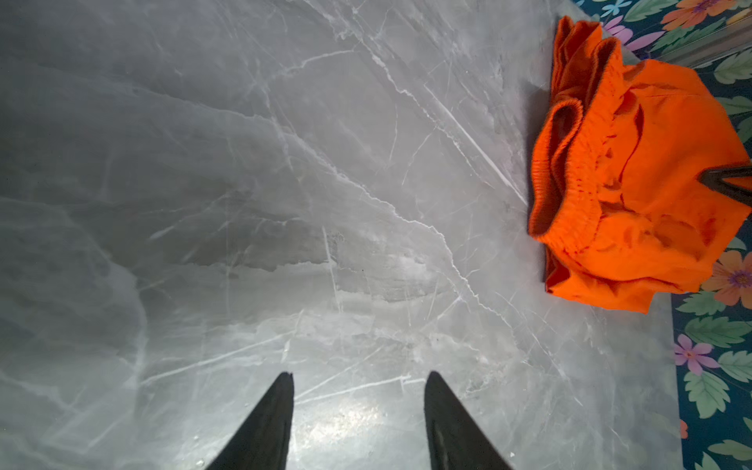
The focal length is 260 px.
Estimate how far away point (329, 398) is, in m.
0.161
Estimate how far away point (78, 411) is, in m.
0.111
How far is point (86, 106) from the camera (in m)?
0.117
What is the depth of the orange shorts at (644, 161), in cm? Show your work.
Physical span ≈ 26.7 cm
Endpoints: (616, 308), (664, 63)
Span in the image = sqrt((664 - 616)^2 + (308 - 63)^2) = 250 px
Depth = focal length * physical span / span in the image = 260 * 26.7 / 250 = 27.8 cm
